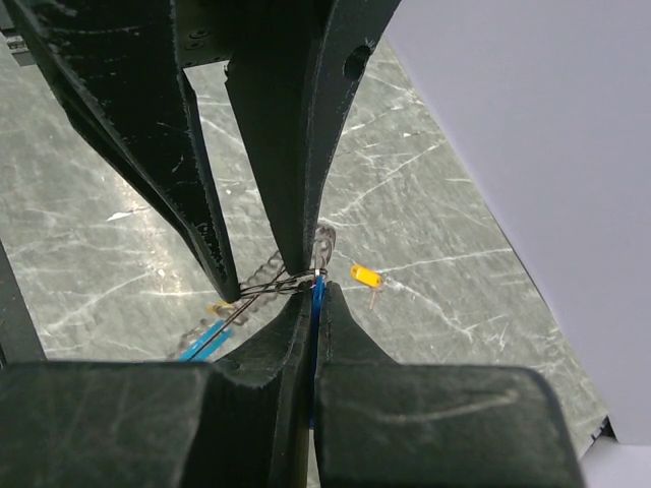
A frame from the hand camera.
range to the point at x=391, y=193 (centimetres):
67.0
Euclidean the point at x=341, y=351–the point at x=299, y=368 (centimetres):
1.1
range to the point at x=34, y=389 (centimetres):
3.3
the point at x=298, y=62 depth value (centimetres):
9.4
